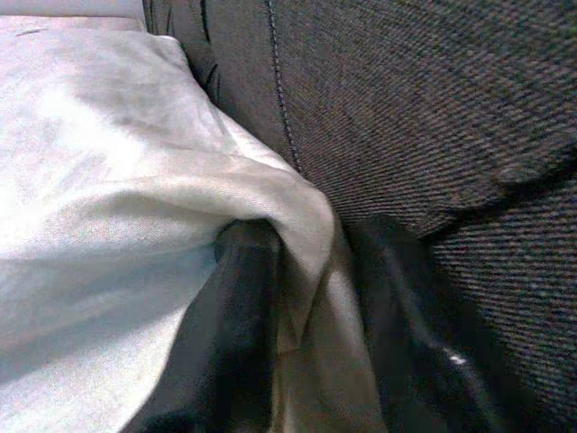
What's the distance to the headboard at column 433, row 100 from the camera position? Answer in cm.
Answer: About 7 cm.
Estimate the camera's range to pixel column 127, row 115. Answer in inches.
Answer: About 6 in.
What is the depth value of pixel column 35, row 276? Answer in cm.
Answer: About 8 cm.
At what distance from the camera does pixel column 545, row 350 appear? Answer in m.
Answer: About 0.07 m.
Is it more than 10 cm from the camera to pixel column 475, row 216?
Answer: No.
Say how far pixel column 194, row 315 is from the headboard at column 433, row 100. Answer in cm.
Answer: About 6 cm.
